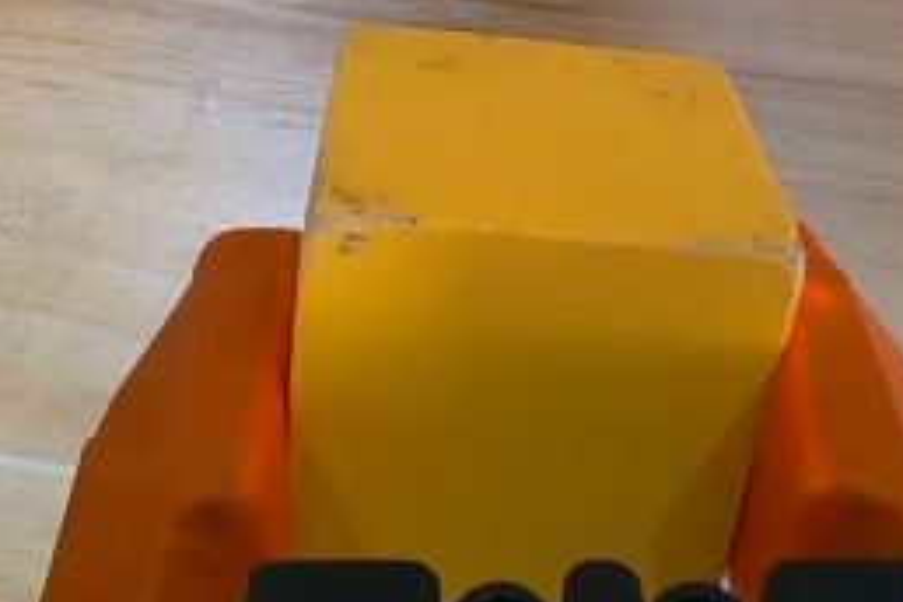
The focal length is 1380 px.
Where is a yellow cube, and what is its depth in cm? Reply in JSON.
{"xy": [551, 281], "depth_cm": 11.9}
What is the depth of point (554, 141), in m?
0.133
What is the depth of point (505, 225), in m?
0.118
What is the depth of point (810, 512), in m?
0.106
